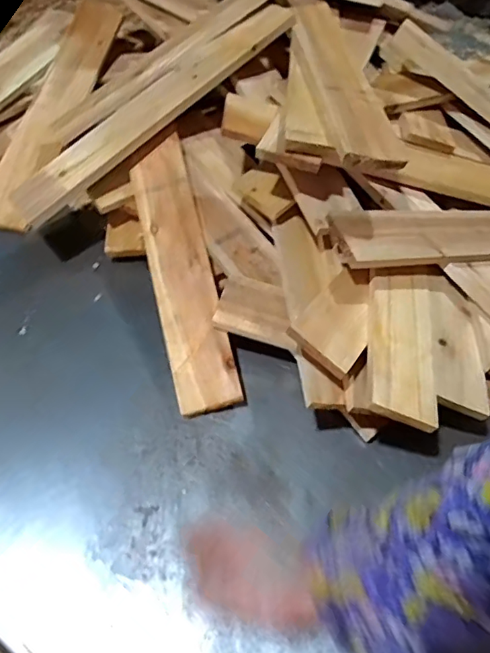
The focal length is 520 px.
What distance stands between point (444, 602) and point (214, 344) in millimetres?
379

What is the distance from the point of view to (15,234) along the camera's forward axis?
2.561 feet

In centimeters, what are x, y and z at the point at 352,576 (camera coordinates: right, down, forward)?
(8.3, 19.2, 39.9)

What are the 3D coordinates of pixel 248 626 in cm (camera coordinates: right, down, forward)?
(0.4, 30.3, 53.3)

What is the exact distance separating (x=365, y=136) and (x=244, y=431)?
388 millimetres

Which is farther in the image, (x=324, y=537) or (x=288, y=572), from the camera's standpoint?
(x=288, y=572)

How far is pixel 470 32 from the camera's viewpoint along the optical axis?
3.917 ft

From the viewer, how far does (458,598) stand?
0.389 m

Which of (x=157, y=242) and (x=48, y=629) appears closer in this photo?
(x=48, y=629)

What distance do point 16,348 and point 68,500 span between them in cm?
21.9

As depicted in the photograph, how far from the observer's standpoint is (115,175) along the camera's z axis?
2.394 feet

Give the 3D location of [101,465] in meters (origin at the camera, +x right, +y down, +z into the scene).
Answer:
(-0.166, 0.161, 0.618)

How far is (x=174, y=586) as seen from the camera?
551 millimetres

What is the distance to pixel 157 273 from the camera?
69.7cm

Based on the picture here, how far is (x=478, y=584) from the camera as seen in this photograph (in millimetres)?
375

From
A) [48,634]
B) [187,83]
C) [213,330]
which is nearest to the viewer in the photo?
[48,634]

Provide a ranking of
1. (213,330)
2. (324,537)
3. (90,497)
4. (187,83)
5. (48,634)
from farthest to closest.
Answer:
(187,83), (213,330), (90,497), (48,634), (324,537)

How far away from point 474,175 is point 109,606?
745 millimetres

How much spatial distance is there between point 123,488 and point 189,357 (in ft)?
0.558

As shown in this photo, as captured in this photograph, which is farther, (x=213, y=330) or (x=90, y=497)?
(x=213, y=330)

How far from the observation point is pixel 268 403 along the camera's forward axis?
0.668 meters

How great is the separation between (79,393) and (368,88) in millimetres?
547

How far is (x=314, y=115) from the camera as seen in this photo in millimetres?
639
